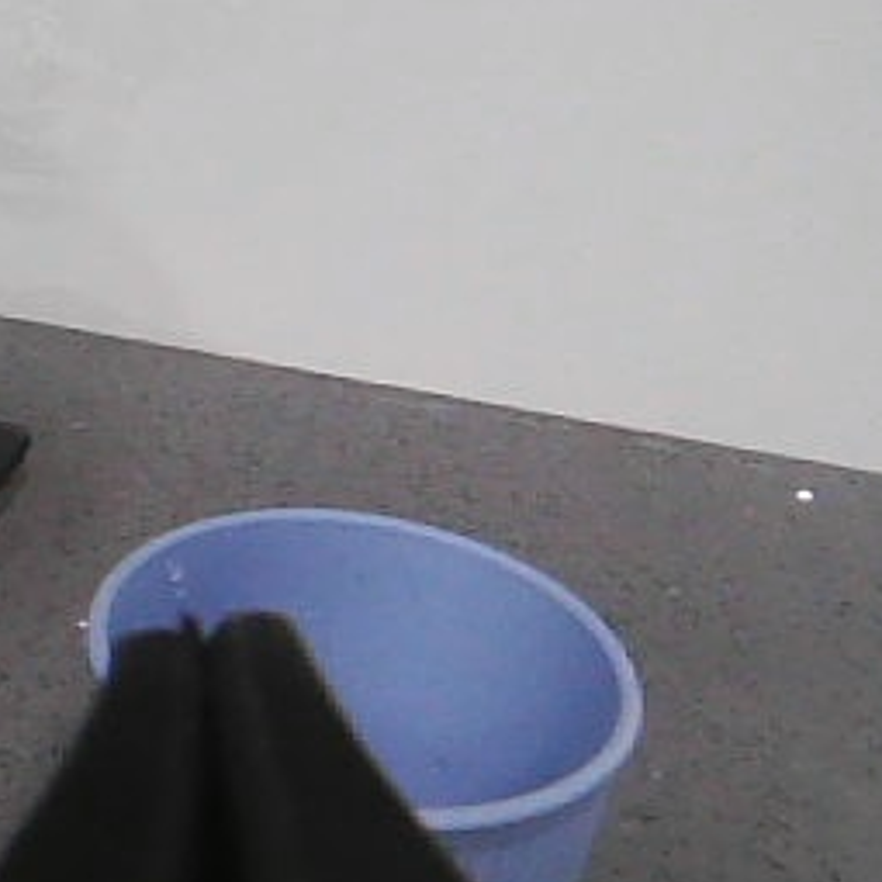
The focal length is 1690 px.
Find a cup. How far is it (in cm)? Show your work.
Pixel: (451, 707)
Edges: (170, 533), (607, 799)
Apparent span = √((607 - 170)² + (799 - 533)²) = 512 px
Actual span ≈ 8.2 cm
Depth = focal length × actual span / apparent span = 1690 × 8.2 / 512 = 27.1 cm
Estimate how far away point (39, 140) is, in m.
0.61
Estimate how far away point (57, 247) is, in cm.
62.4
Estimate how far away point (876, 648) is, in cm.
47.1
